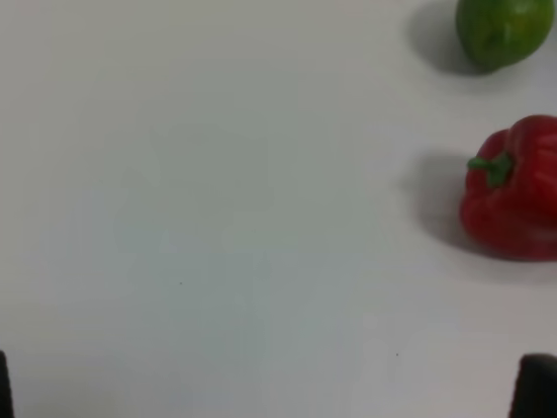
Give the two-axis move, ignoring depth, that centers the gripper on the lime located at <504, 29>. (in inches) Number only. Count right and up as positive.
(7.0, 1.7)
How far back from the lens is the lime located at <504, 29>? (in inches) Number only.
16.4
